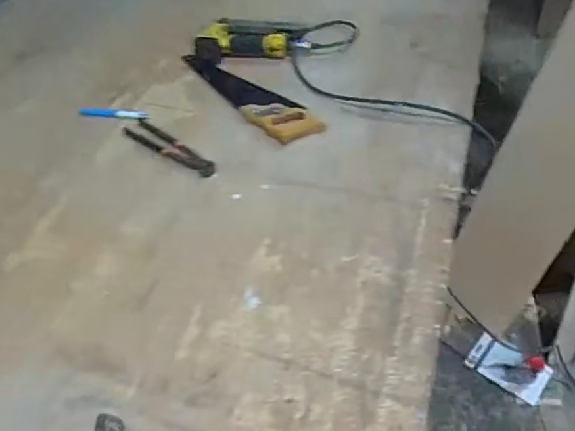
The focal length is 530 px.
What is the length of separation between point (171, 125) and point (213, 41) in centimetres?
24.7

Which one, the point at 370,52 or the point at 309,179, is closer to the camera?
the point at 309,179

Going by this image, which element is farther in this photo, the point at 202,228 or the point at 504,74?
the point at 504,74

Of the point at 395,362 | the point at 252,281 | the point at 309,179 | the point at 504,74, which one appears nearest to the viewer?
the point at 395,362

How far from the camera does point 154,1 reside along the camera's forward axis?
1458 mm

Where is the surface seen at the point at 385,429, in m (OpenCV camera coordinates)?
(0.117, 0.255, 0.622)

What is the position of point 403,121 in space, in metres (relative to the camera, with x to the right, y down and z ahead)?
(0.218, -0.178, 0.982)

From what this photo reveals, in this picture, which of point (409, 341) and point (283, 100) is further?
point (283, 100)

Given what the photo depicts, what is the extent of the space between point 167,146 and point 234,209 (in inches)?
8.53

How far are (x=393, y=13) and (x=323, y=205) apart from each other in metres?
0.797

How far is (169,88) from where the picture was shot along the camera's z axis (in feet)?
3.696

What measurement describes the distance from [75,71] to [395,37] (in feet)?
2.451

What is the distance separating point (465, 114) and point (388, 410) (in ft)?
2.037

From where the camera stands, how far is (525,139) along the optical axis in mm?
1574

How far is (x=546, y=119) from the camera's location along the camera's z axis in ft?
4.990

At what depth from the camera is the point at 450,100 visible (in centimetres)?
102.2

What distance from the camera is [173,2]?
1466 millimetres

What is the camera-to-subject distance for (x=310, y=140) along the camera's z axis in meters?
0.973

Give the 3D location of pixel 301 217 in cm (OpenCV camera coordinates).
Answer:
(2.3, 0.4, 85.8)

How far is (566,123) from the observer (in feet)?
4.894

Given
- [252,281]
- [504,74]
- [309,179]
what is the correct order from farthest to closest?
[504,74]
[309,179]
[252,281]

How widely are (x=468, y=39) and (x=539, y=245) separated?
0.709m

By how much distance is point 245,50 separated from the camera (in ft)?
3.858
